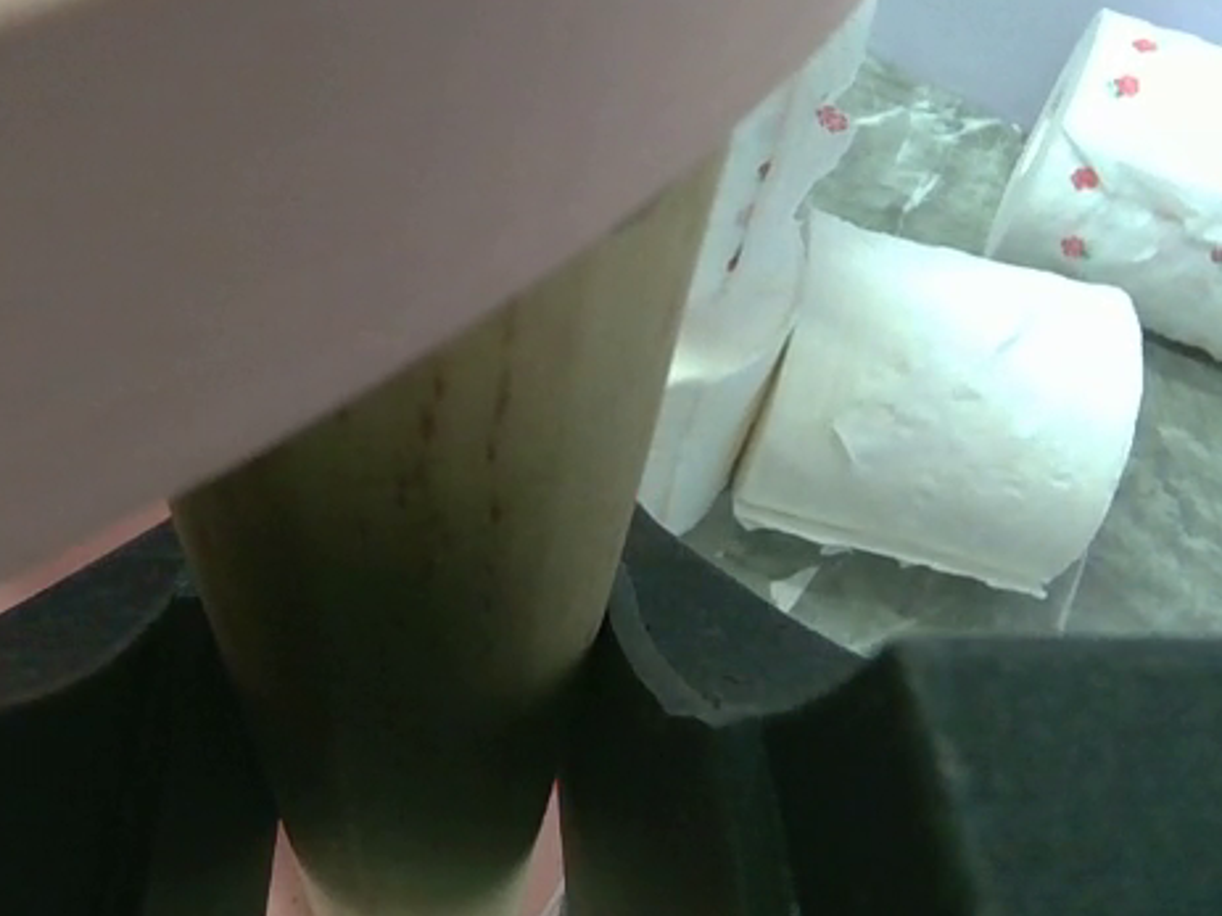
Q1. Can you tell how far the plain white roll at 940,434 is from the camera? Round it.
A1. 35 cm

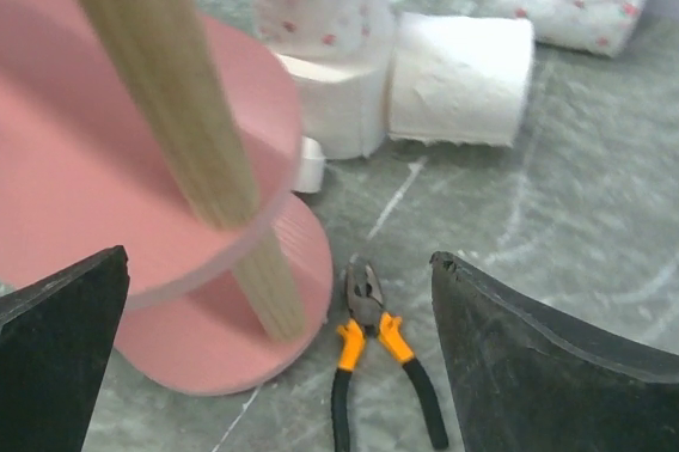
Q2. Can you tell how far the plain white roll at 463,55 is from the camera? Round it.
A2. 40 cm

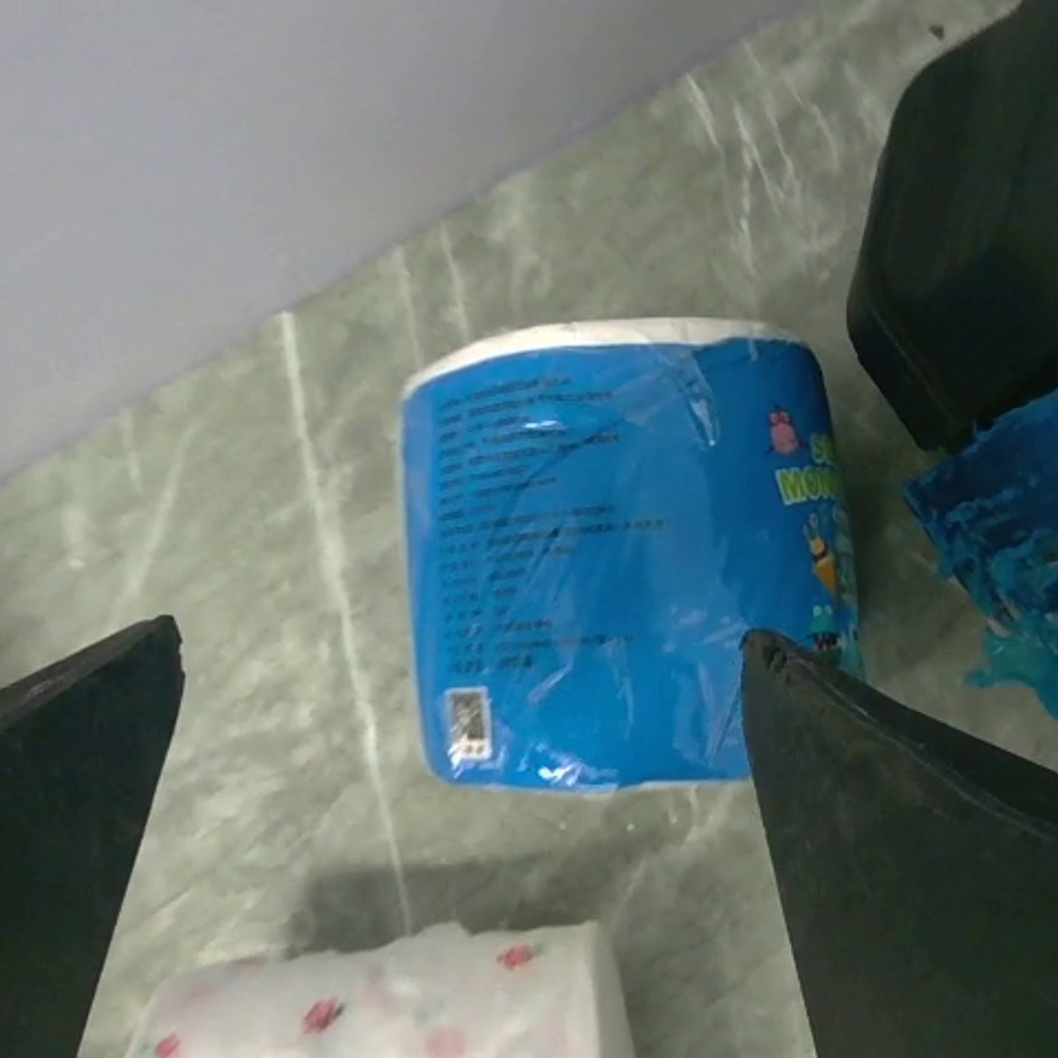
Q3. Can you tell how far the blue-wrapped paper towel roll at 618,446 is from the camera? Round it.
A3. 21 cm

